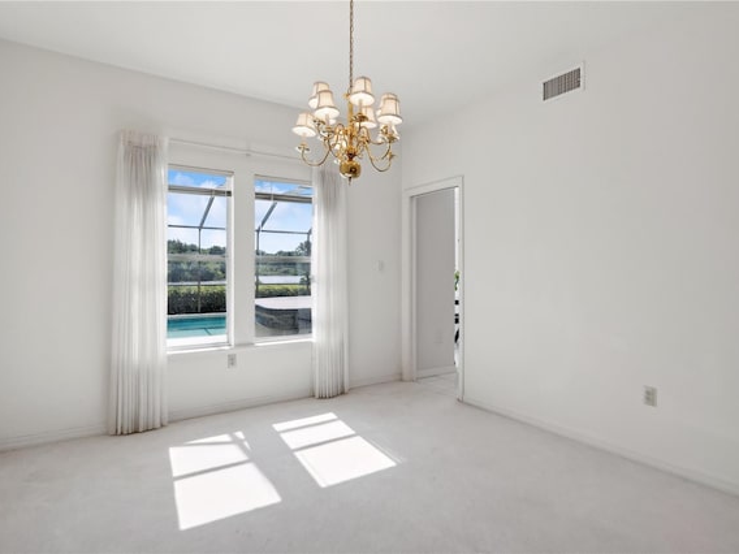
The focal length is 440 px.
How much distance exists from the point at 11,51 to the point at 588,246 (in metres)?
4.51

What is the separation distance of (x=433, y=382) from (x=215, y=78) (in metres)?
3.87

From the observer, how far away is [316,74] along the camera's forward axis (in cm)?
373

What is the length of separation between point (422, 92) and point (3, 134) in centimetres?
334

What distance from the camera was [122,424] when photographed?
349cm

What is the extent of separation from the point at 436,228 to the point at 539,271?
1.97 meters

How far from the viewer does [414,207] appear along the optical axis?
5.15m

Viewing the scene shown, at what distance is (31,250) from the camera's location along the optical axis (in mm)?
3261

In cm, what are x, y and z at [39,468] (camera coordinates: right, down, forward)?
(-215, 125, 286)

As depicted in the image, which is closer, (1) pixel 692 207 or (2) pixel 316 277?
(1) pixel 692 207

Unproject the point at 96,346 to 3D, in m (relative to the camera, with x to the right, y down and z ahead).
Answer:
(-2.18, 0.56, 3.51)

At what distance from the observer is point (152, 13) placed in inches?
114

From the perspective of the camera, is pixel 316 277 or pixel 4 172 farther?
pixel 316 277

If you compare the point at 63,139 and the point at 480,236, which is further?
the point at 480,236

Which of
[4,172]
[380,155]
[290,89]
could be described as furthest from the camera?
[380,155]

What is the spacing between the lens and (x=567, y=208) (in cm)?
347

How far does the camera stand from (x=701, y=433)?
2723mm

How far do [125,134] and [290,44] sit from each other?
153cm

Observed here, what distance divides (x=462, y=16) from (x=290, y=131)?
212 cm

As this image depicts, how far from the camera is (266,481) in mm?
2690

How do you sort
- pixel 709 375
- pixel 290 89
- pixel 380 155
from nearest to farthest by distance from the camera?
pixel 709 375 → pixel 290 89 → pixel 380 155

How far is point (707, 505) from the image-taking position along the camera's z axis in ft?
8.00

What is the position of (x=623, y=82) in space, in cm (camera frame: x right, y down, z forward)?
(181, -138, 310)
